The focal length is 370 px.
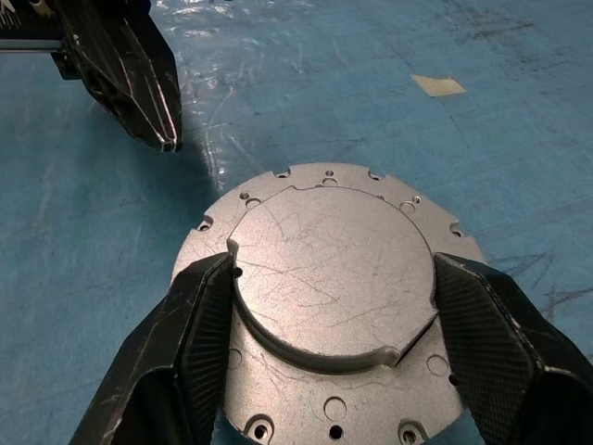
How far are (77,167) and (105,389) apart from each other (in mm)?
167

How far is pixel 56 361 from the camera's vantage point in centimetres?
13.4

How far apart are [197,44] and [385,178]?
8.23 inches

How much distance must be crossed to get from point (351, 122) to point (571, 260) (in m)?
0.124

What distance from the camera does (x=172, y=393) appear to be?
62 mm

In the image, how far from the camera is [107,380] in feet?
0.197

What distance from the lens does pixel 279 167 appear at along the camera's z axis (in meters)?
0.188

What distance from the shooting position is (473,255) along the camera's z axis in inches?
4.19

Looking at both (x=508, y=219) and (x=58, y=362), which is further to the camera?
(x=508, y=219)

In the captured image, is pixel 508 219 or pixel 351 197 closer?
pixel 351 197

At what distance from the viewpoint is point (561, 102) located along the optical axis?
21.5 centimetres

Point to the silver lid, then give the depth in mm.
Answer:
(329,269), 98 mm

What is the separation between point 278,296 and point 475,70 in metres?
0.226

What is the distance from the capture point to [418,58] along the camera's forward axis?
0.818 feet

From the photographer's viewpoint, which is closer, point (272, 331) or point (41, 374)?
point (272, 331)

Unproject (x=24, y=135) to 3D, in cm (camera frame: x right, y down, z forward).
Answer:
(-15.5, -5.1, 20.8)

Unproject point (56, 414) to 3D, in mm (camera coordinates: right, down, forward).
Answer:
(-81, 65, 124)

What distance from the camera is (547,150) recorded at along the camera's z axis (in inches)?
7.47
